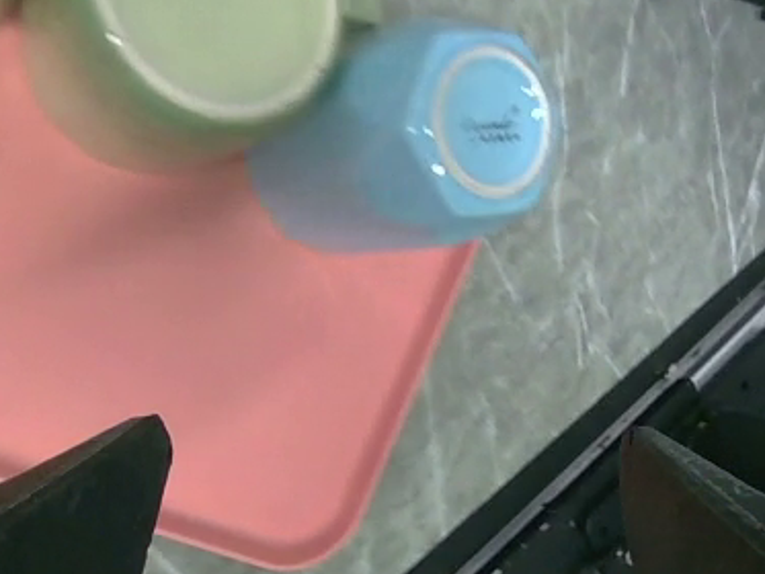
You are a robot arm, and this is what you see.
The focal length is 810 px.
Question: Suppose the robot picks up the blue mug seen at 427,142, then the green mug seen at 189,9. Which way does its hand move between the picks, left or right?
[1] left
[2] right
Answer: 1

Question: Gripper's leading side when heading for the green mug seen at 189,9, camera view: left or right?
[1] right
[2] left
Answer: 2

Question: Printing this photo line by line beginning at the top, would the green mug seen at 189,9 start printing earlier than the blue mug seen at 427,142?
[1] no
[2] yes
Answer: 2

